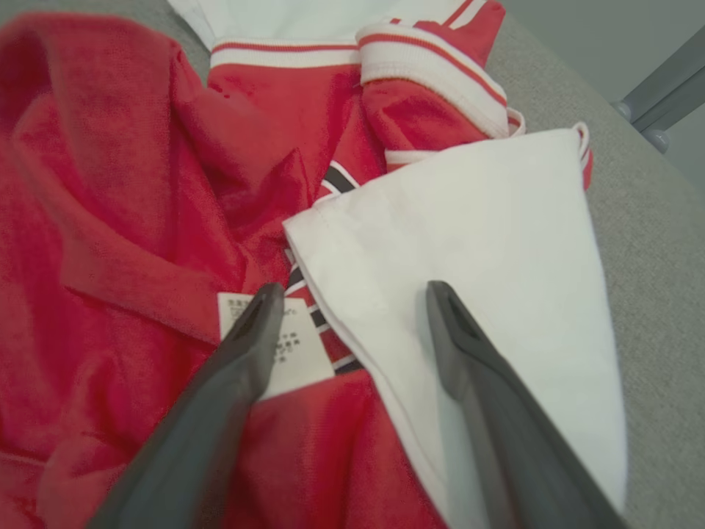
**Which one is farther, camera-wise: the point at (50, 281) or the point at (466, 29)?**
point at (466, 29)

**How far is the point at (47, 317) from me, looking through this camera? [mm] A rough figure will do.**
97

**depth of the point at (288, 65) relative to the point at (251, 339), how much more
[mm] A rough figure will do.**
60

**What's the distance from my viewpoint to the point at (349, 145)? [mm] A rough figure will do.**
131

**Give me the range from the camera to the point at (90, 213). [mm] A rough figure will do.**
81

